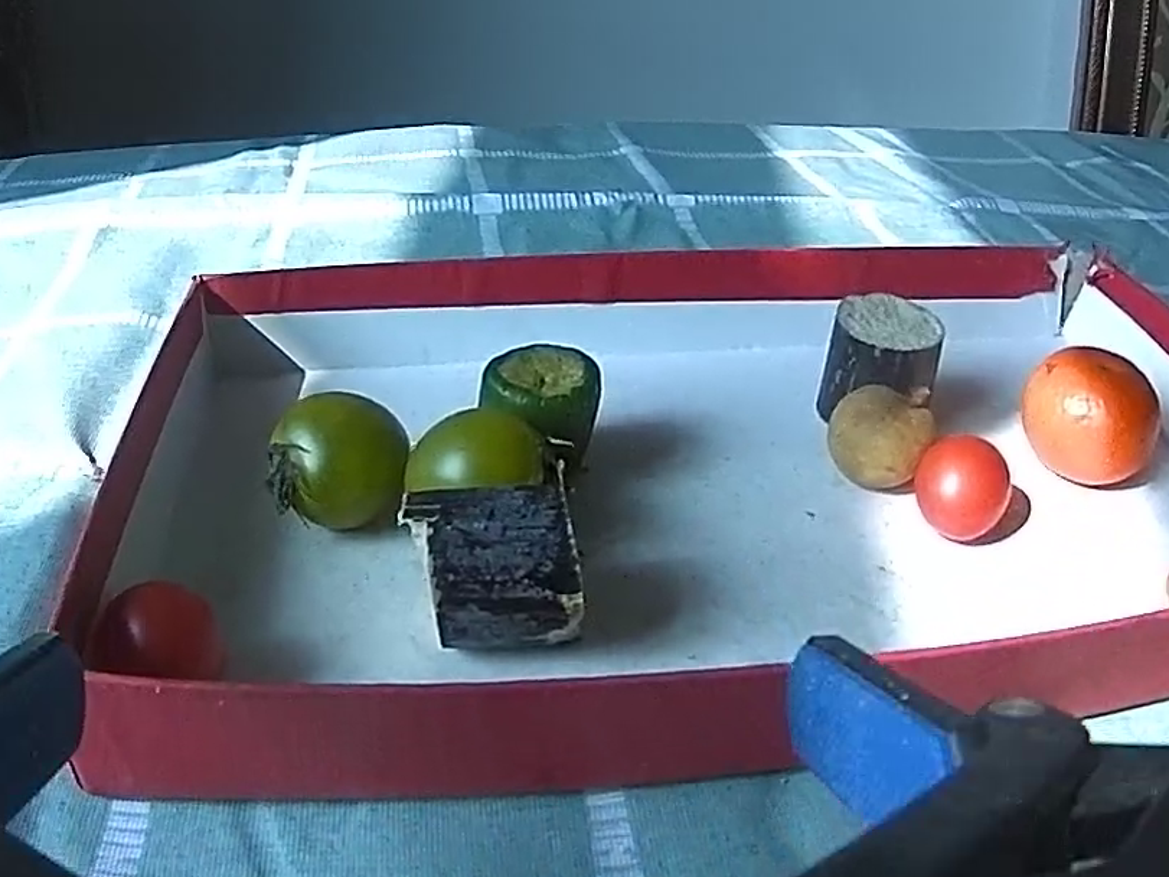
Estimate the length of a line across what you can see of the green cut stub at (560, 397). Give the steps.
Real size ≈ 3.0 cm
Edge pixels: (498, 355), (594, 421)
Size in the image = √((594 − 498)² + (421 − 355)²) = 116 px
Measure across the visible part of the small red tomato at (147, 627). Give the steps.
Real size ≈ 2.5 cm
Edge pixels: (94, 623), (218, 634)
Size in the image = √((218 − 94)² + (634 − 623)²) = 124 px
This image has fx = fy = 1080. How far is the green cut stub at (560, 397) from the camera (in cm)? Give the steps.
Distance from the camera = focal length × real size / size in the image = 1080 × 3.0 / 116 = 27.9 cm
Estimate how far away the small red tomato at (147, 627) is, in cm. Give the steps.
Distance from the camera = focal length × real size / size in the image = 1080 × 2.5 / 124 = 21.8 cm
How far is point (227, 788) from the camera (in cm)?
18.7
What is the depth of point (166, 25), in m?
1.19
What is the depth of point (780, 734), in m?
0.18
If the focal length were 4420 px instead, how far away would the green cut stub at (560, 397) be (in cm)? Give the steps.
Distance from the camera = focal length × real size / size in the image = 4420 × 3.0 / 116 = 114.3 cm
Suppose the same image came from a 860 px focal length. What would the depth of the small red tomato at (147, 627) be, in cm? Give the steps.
Distance from the camera = focal length × real size / size in the image = 860 × 2.5 / 124 = 17.3 cm
